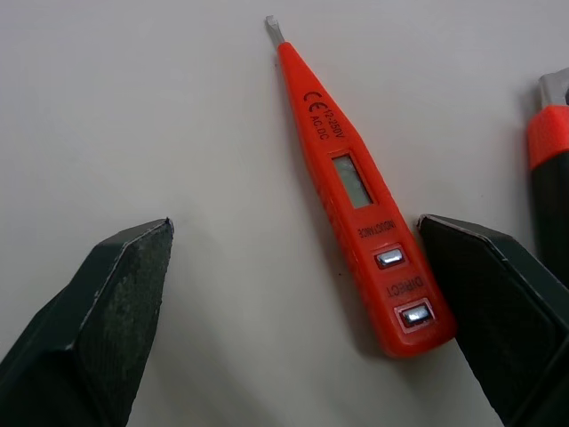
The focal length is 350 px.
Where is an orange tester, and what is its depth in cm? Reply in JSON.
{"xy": [412, 316], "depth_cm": 8.1}
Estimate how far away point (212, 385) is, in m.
0.087
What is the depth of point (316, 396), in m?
0.085
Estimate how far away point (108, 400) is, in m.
0.061
